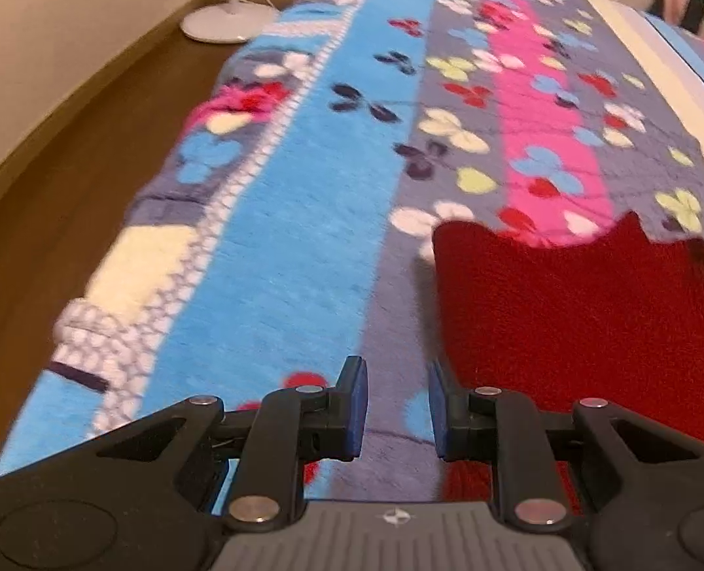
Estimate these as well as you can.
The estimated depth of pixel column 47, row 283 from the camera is 88.0cm.
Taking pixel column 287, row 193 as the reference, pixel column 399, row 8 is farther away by 31.7cm.
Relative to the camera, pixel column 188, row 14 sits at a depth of 163.6cm.
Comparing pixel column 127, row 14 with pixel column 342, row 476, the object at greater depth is pixel column 127, row 14.
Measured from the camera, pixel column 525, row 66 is 61.8cm away.
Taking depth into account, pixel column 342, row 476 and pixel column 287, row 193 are 21.9cm apart.
